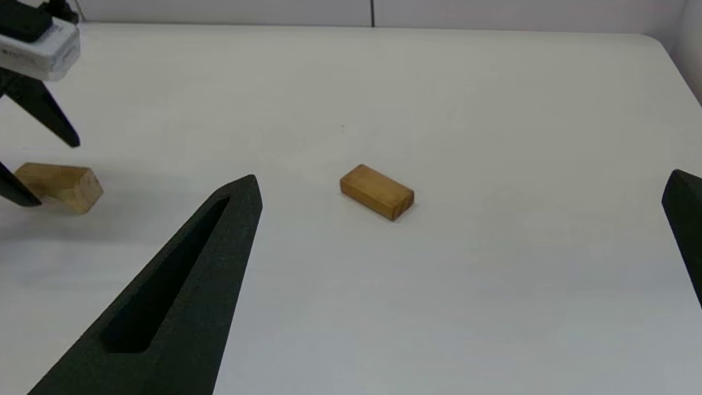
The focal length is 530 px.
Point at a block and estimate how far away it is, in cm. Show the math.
Location: (380, 193)
Edge pixels: (345, 175), (407, 208)
Size in the image = √((407 − 345)² + (208 − 175)²) = 70 px
True size ≈ 6.1 cm
Depth = focal length × true size / size in the image = 530 × 6.1 / 70 = 46.2 cm
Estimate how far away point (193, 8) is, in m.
0.673
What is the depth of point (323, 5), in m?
0.661
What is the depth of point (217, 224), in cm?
10.1
